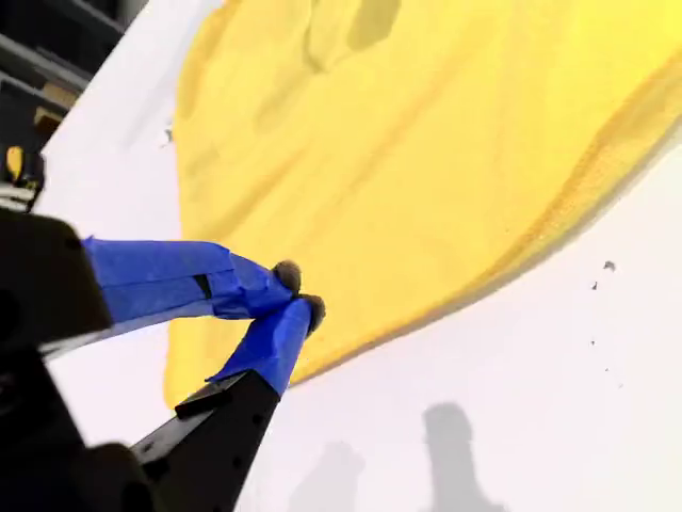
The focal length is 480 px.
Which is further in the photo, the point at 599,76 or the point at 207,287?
the point at 599,76

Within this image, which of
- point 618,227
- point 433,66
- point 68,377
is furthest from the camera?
point 68,377

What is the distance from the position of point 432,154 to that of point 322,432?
0.15 m

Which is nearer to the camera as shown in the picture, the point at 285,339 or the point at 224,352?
the point at 285,339

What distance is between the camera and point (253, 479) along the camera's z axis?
27.4 cm

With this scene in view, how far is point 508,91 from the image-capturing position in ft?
0.67

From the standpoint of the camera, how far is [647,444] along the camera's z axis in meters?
0.15

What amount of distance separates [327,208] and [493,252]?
111 mm

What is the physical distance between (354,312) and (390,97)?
0.11m

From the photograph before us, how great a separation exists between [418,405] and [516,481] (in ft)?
0.16

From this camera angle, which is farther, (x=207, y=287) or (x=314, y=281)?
(x=314, y=281)

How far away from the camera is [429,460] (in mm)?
206

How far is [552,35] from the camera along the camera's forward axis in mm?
193

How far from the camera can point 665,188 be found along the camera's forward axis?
158 mm

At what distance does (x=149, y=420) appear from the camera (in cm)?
36.1

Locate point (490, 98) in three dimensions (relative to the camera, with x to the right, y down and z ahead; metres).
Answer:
(0.063, -0.068, 0.210)

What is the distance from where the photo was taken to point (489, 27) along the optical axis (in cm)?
21.7

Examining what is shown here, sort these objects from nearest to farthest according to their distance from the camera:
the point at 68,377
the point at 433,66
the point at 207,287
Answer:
the point at 207,287 → the point at 433,66 → the point at 68,377

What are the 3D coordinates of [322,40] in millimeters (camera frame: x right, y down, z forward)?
(-15, -137, 309)

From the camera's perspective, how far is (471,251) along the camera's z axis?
20.3cm

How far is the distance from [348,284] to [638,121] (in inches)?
5.76

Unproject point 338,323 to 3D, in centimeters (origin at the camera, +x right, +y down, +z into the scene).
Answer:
(-0.4, 3.6, 25.5)

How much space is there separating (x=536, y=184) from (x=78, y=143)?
67.6 centimetres
